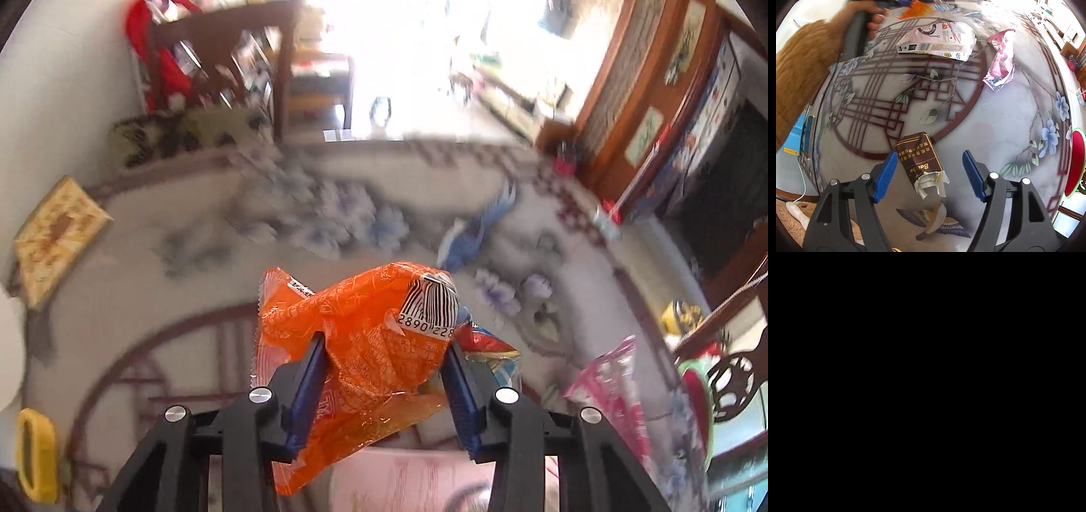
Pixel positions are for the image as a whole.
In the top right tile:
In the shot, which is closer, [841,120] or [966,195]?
[966,195]

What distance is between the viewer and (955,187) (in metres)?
0.148

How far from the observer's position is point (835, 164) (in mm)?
202

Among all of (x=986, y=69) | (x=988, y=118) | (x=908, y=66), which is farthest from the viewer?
(x=908, y=66)

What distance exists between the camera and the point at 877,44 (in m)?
0.281

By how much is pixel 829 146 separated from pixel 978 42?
0.434 meters

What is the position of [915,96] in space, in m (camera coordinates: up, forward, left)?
(0.042, 0.198, 0.025)

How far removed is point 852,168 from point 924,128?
171 millimetres

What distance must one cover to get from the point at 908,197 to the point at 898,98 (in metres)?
0.168

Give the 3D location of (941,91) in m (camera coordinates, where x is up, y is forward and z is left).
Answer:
(0.049, 0.190, -0.019)

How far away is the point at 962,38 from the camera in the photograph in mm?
167

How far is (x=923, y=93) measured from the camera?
0.197 meters

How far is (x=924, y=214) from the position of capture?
144mm

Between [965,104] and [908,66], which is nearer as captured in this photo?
[965,104]

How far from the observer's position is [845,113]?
0.231 m

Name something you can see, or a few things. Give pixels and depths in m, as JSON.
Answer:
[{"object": "brown cigarette pack", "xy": [920, 161], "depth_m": 0.138}, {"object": "round table", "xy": [998, 124], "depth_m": 0.157}]

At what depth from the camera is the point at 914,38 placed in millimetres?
202

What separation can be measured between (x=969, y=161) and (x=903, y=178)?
0.115 m
